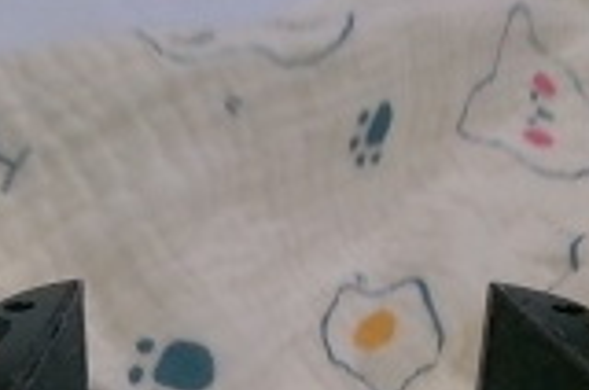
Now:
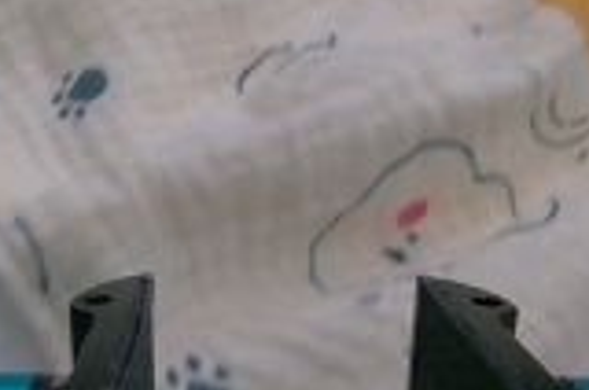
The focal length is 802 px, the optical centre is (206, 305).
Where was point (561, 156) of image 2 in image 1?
out of view
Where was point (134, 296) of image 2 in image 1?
on the gripper
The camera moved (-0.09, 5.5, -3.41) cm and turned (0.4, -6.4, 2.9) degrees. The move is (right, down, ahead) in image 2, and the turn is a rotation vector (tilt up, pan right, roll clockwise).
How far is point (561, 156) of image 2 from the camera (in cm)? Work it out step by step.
Match in image 1: out of view, so can't triangulate
Depth by eye ~ 18.8 cm
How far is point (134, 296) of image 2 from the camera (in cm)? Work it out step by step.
Match in image 1: it moves with the camera, so can't triangulate
Depth by eye ~ 9.6 cm
